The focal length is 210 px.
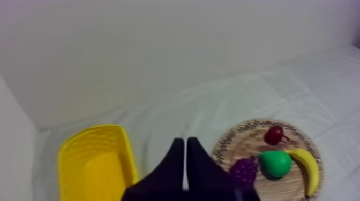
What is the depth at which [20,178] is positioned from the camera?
0.46 m

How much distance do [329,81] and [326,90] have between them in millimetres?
75

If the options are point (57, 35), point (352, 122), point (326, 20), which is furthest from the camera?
point (326, 20)

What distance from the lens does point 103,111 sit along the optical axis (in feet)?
2.30

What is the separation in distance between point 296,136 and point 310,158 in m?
0.11

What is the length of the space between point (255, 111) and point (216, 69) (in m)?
0.21

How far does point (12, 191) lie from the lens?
0.39 meters

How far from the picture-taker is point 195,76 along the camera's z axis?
2.414 feet

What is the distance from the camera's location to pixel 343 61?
0.85m

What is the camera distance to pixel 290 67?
0.82 m

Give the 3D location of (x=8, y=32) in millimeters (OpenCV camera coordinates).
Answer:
(-489, -198, 414)

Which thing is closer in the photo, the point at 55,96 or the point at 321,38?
the point at 55,96

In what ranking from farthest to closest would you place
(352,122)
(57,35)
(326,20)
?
(326,20) > (352,122) > (57,35)

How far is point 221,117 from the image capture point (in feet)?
2.14

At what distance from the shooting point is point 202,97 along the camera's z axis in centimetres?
72.2

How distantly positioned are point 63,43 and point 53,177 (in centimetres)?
40.3

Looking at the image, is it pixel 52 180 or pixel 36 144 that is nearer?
pixel 52 180

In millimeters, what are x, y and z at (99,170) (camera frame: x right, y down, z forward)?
(-228, 196, 536)

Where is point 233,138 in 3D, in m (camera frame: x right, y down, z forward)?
(0.154, 0.107, 0.579)

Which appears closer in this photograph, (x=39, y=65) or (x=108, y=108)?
(x=39, y=65)

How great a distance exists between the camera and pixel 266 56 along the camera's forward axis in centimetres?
78.9

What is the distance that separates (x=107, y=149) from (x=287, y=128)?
1.801 feet

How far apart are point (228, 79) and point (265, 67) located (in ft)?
0.62
